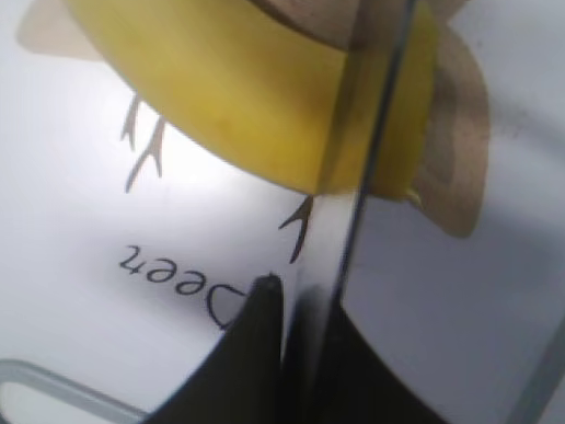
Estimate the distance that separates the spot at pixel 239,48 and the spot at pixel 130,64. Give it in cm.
2.7
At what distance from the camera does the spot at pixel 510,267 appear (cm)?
15.8
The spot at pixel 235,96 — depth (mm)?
120
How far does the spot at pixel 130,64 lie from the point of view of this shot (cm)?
12.5
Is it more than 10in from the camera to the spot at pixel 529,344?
No.
